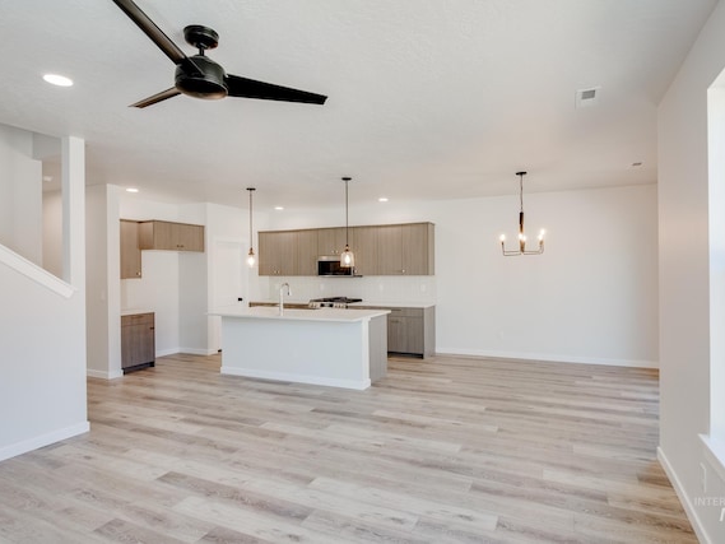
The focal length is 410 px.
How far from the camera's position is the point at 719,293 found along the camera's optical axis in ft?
6.33

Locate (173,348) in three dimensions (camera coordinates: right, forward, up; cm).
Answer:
(-342, 757, -139)

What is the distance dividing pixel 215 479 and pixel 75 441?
1645 millimetres

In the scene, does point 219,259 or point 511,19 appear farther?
point 219,259

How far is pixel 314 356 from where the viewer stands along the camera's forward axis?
5.34m

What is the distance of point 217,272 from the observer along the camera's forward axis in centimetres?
772

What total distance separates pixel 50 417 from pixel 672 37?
5.28 metres

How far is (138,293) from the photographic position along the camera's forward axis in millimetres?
7089

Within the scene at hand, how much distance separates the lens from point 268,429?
12.4ft

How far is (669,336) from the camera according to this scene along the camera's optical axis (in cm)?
266

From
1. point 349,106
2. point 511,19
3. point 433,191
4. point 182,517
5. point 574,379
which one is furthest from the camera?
point 433,191

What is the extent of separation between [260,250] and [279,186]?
2.66 meters

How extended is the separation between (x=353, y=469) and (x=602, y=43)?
3.14 m

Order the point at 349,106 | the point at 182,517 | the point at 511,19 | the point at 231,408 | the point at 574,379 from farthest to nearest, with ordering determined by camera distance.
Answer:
the point at 574,379 → the point at 231,408 → the point at 349,106 → the point at 182,517 → the point at 511,19

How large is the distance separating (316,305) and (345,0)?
18.3ft

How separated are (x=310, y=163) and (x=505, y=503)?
381 cm

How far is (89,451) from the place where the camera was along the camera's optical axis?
3.44 meters

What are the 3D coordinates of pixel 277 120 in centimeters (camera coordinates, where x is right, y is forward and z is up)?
(-70, 341, 125)

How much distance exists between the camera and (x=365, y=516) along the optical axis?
2412mm

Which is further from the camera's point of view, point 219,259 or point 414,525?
point 219,259

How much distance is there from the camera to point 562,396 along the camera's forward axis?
4.49m

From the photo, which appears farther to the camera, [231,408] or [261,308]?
[261,308]

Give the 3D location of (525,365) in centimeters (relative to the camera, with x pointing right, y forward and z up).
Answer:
(247, 604, -140)
